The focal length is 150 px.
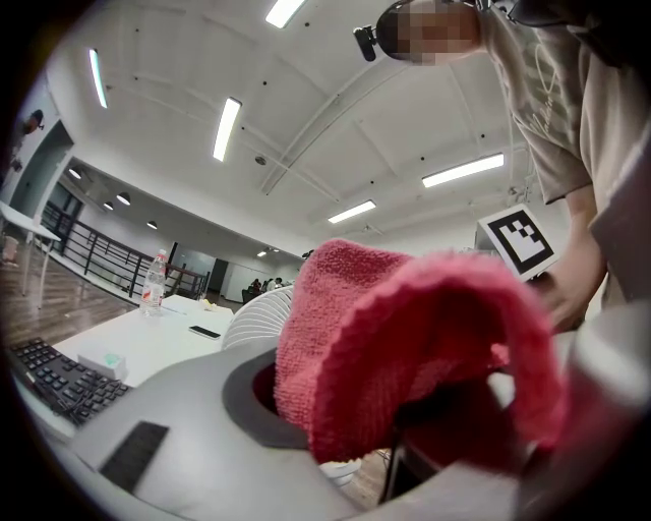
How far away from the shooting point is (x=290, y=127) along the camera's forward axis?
206.7 cm

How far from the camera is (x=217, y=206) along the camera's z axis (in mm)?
2709

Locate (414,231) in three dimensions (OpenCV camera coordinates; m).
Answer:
(1.762, -0.509, 3.309)

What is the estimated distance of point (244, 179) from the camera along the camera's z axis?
3.133 metres

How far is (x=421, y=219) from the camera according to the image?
309.7cm

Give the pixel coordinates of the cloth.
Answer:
[407, 347]

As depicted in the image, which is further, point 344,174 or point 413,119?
point 344,174

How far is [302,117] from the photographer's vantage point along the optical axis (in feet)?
6.220

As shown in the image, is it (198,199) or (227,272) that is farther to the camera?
(227,272)

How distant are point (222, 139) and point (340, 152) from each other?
1.868 meters

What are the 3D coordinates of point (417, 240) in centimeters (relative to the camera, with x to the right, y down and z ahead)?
(177.1, -28.7, 319.3)

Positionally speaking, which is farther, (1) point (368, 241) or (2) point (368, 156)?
(1) point (368, 241)

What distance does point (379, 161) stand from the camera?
95.02 inches

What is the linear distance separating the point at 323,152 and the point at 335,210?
146.4 cm

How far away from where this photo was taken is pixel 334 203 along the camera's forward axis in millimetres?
3624

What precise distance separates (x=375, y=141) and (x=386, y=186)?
883 millimetres

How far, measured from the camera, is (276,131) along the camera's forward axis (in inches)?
84.28

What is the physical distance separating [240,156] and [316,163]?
1.699 meters
